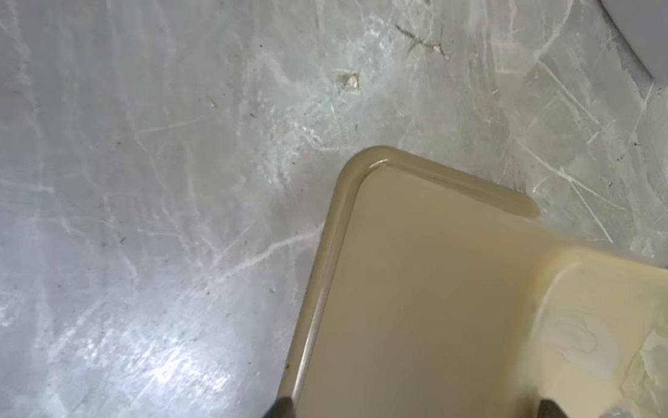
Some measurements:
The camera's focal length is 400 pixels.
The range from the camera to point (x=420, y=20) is 0.161 m.
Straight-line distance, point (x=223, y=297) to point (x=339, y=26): 0.103 m.
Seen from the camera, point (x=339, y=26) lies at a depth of 0.150 m.
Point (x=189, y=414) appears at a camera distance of 0.165 m.
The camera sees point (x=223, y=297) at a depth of 0.159 m.
